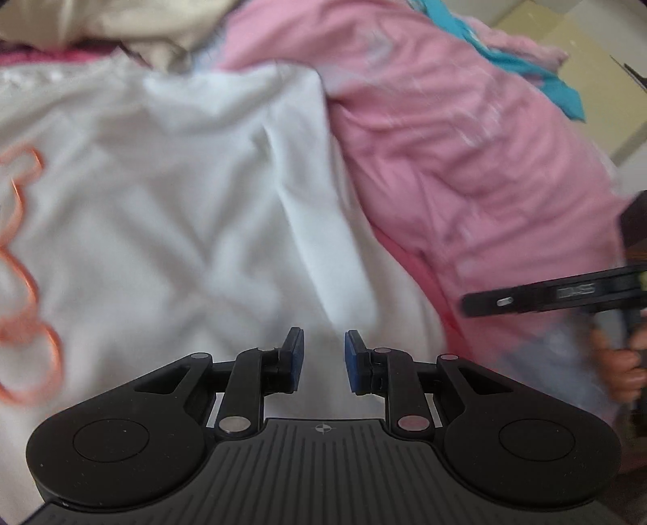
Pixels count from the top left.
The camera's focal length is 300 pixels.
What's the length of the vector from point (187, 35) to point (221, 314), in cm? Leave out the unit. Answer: 29
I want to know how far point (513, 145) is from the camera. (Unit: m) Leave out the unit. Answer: 0.22
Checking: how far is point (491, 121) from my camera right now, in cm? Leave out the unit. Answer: 22
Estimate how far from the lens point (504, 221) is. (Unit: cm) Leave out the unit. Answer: 28
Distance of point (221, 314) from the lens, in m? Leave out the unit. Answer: 0.15
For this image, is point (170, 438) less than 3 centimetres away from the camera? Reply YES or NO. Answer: NO
